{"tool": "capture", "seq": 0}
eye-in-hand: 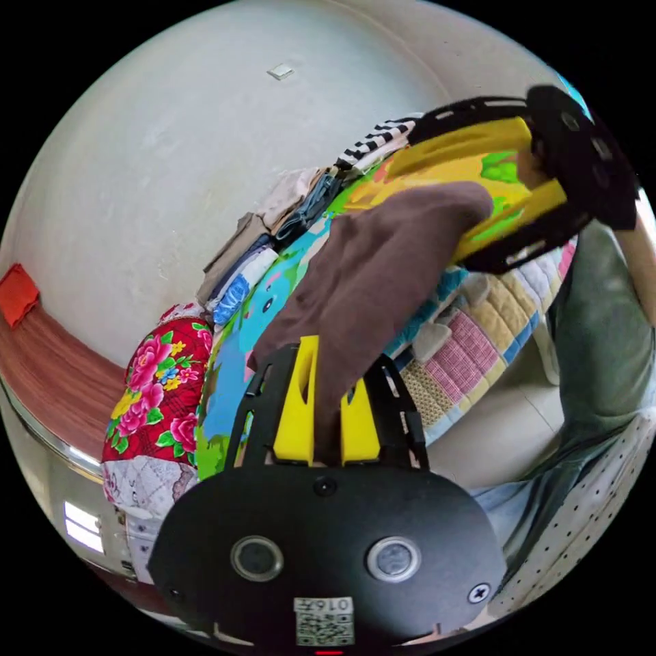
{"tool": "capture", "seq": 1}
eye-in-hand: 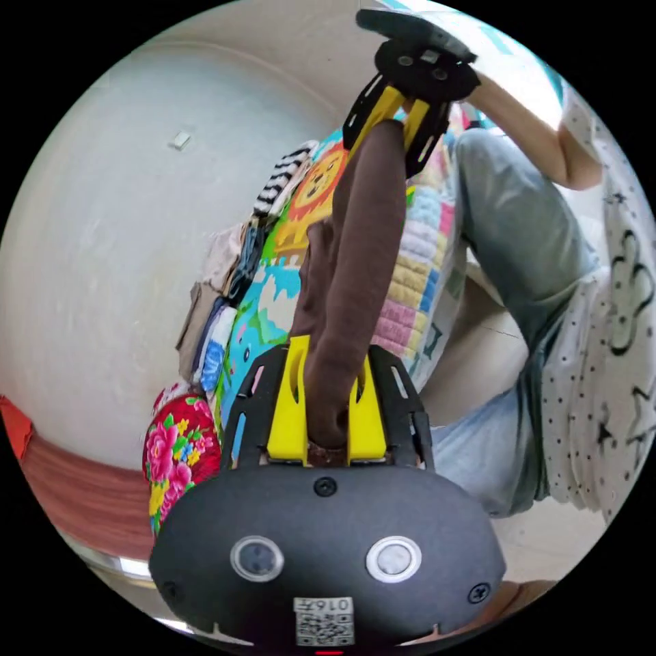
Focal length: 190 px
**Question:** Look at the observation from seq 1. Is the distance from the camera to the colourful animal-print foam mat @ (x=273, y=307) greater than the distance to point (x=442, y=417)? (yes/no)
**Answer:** No

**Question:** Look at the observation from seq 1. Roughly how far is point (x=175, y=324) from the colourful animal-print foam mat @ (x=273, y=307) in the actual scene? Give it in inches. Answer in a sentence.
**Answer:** It's about 39.7 inches.

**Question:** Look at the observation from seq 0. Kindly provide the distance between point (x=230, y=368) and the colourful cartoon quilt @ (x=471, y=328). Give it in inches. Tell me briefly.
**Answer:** Around 25.8 inches.

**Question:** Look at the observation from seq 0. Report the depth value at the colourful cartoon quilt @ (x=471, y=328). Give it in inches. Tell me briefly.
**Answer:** Maybe 8.2 inches.

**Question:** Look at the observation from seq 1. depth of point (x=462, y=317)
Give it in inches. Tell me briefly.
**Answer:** Maybe 33.7 inches.

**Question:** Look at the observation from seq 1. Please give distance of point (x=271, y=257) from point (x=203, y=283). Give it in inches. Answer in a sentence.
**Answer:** The distance is about 24.4 inches.

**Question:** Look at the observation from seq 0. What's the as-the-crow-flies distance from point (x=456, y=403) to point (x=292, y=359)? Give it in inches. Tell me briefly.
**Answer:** Approximately 9.1 inches.

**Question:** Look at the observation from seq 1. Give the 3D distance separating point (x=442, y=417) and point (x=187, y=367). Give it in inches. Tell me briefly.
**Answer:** Roughly 53.8 inches.

